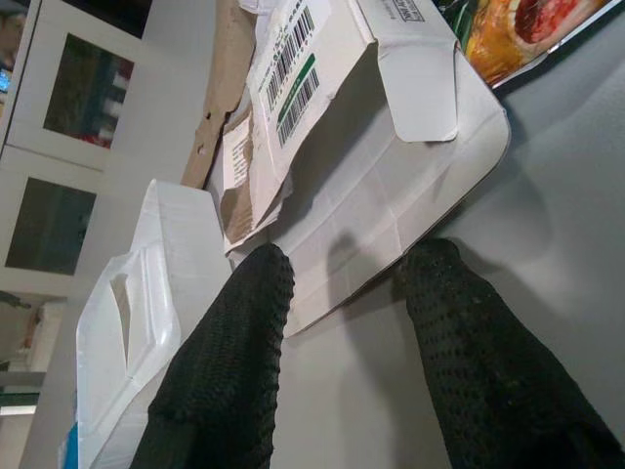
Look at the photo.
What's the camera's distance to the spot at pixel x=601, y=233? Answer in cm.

7.5

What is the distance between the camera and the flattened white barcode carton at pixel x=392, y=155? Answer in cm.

11.7

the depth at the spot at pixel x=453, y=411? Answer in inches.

2.7

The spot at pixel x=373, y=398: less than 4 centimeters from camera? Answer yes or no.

no

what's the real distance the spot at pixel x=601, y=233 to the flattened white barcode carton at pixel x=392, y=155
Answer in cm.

5.7

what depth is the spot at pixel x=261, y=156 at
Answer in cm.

14.8

